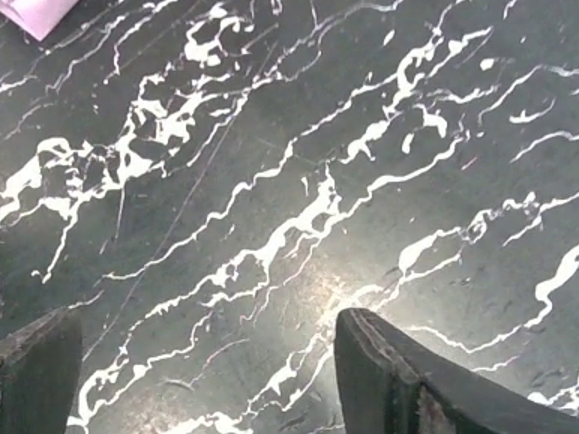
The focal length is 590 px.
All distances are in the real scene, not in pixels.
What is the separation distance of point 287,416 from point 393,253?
10.7cm

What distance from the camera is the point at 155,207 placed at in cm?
34.7

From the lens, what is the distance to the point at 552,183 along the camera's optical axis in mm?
339

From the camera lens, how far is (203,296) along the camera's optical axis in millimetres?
331

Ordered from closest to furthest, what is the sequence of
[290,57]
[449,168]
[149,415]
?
[149,415], [449,168], [290,57]

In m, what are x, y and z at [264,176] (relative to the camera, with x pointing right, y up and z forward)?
(-0.015, 0.023, 0.349)

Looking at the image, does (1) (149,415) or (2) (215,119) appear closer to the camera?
(1) (149,415)

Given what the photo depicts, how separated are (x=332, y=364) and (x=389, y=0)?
223mm

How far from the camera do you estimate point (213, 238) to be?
340 mm

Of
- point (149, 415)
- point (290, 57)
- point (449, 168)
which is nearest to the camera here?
point (149, 415)

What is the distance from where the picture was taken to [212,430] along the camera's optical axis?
31.1 cm

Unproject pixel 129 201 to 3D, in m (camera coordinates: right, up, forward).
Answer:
(-0.096, 0.009, 0.349)

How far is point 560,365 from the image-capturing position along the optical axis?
1.026 feet

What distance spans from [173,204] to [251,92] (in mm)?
84

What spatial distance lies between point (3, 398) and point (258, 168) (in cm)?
26.9

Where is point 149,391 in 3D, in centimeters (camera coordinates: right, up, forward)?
(-7.8, -9.7, 31.8)

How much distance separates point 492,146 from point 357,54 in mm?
96

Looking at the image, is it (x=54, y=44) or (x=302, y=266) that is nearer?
(x=302, y=266)

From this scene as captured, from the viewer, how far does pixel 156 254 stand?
339mm

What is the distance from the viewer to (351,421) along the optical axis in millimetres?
132

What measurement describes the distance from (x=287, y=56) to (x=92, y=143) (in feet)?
0.432

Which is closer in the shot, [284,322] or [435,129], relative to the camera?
[284,322]

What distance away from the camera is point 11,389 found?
0.304ft
